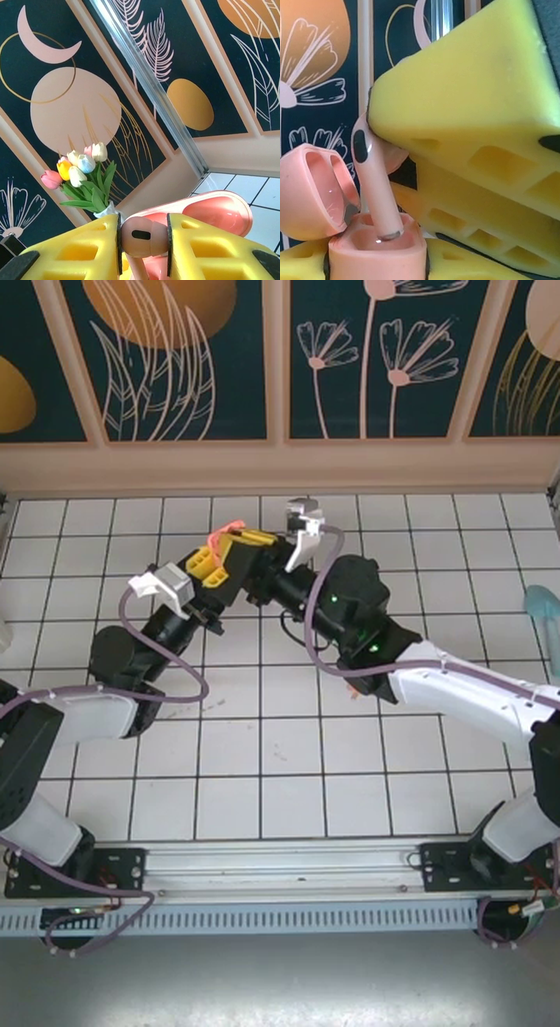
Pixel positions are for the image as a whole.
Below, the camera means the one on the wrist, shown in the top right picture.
(1) what is distance of the case at pixel <375, 267> to the camera
Solution: 6.3 centimetres.
(2) What's the additional depth of pixel <318, 26> compared with pixel <521, 237>?
Solution: 49.7 centimetres.
(3) How far away does the earbud at pixel <376, 187> sit from the point where this was shot?
Solution: 7.1 centimetres.
(4) What's the z-distance of pixel <440, 122> from the camera?
Solution: 6.5 centimetres.
(5) what's the real distance the earbud at pixel <376, 187> to pixel <440, 122>
Solution: 2.0 centimetres.
(6) What's farther from the viewpoint: pixel <333, 16> or pixel <408, 66>?
Solution: Pixel <333, 16>.
